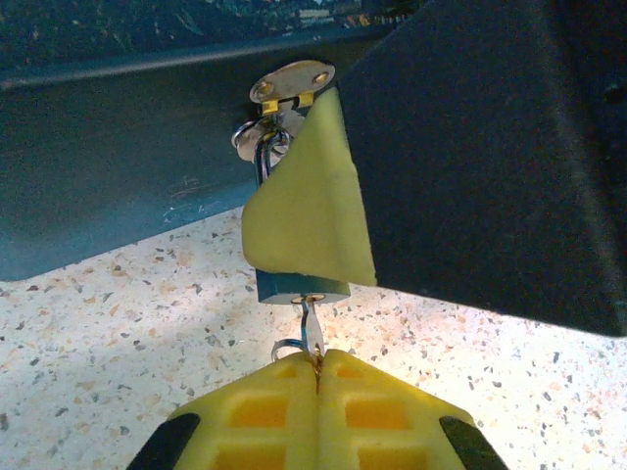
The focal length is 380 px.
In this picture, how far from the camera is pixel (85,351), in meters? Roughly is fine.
0.11 m.
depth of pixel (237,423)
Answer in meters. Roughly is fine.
0.07 m.
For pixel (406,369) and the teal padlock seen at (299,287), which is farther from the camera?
Pixel (406,369).
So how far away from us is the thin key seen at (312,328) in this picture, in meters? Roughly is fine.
0.09 m.
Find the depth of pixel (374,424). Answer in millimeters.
73 mm.
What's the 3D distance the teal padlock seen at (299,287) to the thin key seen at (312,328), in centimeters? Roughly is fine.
1 cm.
